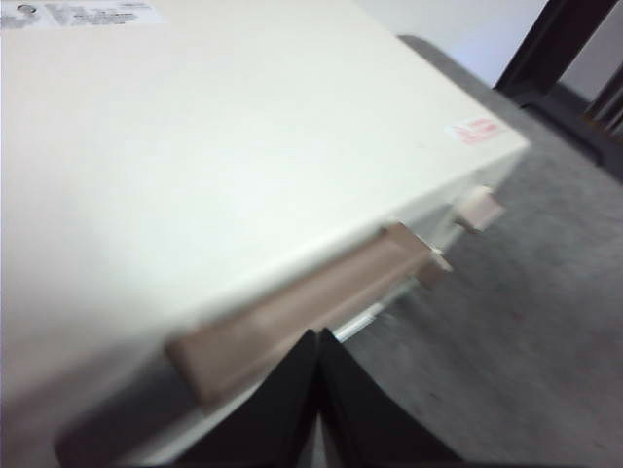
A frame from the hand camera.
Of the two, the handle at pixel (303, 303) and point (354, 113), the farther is point (354, 113).
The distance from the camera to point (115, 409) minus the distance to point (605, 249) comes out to -46.9 centimeters.
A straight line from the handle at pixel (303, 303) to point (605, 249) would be 62.0 centimeters long.
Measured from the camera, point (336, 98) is 27.3 centimeters away.
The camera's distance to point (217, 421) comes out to 26.6 centimeters.
